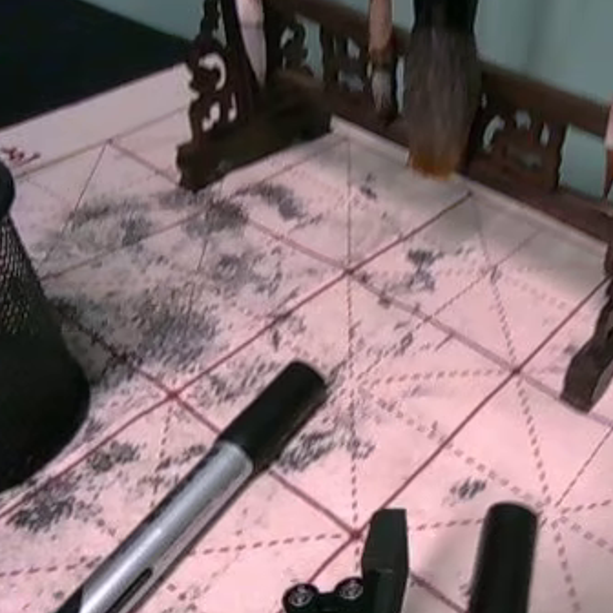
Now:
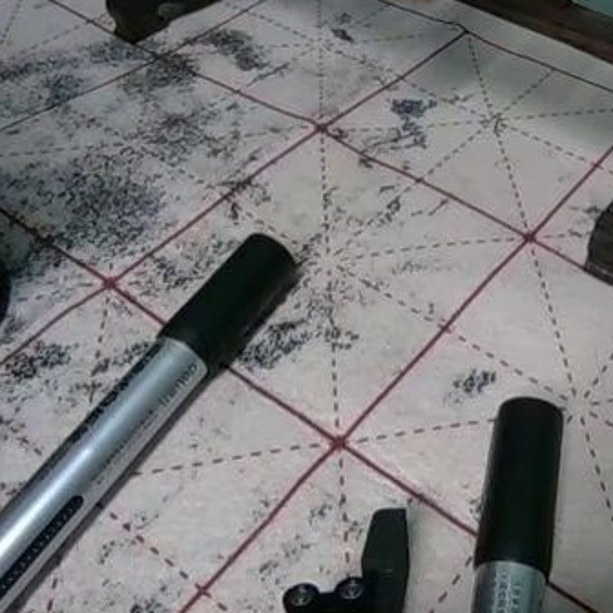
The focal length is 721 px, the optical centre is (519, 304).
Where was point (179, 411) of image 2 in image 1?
[228, 503]
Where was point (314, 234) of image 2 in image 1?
[341, 361]
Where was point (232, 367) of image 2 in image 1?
[271, 469]
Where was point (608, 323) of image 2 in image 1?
[578, 445]
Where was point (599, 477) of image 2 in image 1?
[565, 570]
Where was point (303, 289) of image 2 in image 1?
[330, 406]
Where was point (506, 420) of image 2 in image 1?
[492, 519]
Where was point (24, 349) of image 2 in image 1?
[102, 447]
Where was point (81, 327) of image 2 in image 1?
[148, 430]
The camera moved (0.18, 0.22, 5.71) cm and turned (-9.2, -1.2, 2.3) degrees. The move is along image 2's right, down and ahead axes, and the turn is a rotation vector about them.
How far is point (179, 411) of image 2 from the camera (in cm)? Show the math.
Same point in image 1: (228, 503)
Lens distortion: small
Corrected for the turn = (228, 503) rotated by (9.2, 1.2, -2.3) degrees = (260, 392)
Parallax in x = 260 − 179 = 81 px
Pixels from centre = 260 − 519 = -259 px
Depth = (focal length × move right − pixels from centre × move ahead) / parallax = (721 × 0.18 − (-259) × 5.71) / 81 = (129.78 − (-1478.89)) / 81 = 1608.67 / 81 = 19.9 cm
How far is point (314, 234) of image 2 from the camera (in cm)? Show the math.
Same point in image 1: (341, 361)
Lens distortion: small
Corrected for the turn = (341, 361) rotated by (9.2, 1.2, -2.3) degrees = (357, 252)
Parallax in x = 357 − 314 = 43 px
Pixels from centre = 357 − 519 = -162 px
Depth = (focal length × move right − pixels from centre × move ahead) / parallax = (721 × 0.18 − (-162) × 5.71) / 43 = (129.78 − (-925.02)) / 43 = 1054.8 / 43 = 24.5 cm
